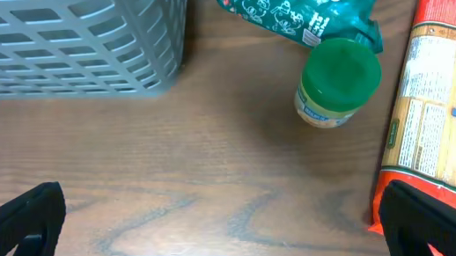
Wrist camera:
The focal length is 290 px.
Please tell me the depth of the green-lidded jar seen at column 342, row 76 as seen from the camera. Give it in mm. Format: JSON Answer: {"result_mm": 252}
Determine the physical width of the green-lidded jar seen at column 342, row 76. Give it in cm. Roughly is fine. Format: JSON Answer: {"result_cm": 6}
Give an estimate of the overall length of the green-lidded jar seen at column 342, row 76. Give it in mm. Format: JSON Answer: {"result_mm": 92}
